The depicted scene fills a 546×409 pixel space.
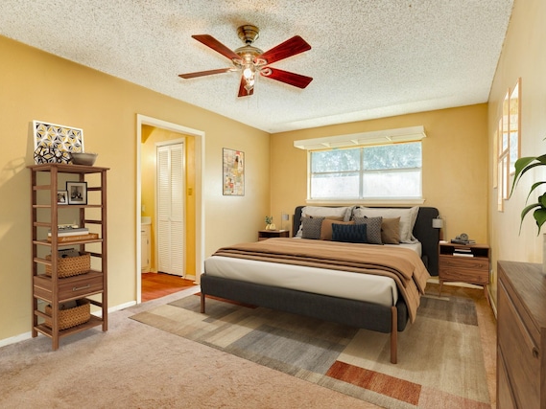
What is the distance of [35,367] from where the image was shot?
7.29 ft

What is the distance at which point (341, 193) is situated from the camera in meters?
5.40

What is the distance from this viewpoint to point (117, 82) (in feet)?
11.2

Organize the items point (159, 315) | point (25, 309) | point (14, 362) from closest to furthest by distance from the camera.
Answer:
1. point (14, 362)
2. point (25, 309)
3. point (159, 315)

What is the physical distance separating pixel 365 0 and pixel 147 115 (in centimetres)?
271

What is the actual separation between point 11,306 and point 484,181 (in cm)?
554

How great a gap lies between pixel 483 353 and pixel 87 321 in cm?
333

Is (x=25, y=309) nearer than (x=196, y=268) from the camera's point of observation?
Yes

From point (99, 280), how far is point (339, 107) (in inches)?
145

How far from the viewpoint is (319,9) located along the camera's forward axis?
7.27 ft

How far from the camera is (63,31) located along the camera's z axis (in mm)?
2496

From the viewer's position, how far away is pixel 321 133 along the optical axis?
18.1 ft

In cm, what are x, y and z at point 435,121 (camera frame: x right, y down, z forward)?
(241, -124, 459)

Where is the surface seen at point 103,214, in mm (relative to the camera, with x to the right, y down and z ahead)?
(-1560, 88, 2812)

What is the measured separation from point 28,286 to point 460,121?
549cm

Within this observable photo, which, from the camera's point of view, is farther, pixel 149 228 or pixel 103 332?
pixel 149 228

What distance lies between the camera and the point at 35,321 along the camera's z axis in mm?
2731

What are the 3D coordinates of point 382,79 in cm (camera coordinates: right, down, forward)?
(122, -140, 346)

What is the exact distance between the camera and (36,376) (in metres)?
2.10

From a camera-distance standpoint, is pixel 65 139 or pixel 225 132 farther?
pixel 225 132

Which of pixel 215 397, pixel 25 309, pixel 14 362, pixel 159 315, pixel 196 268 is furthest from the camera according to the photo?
pixel 196 268

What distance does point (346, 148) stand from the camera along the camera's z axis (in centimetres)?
535

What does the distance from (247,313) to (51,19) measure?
310 cm
